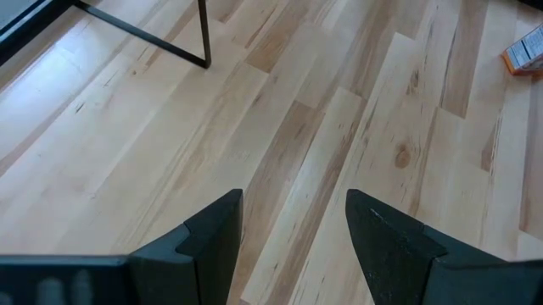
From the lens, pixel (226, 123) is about 326 millimeters away.
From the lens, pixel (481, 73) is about 411 millimeters away.
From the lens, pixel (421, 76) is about 394 millimeters away.
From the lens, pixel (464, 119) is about 375 millimeters away.
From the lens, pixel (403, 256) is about 68 millimeters away.
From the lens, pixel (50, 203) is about 269 millimeters away.
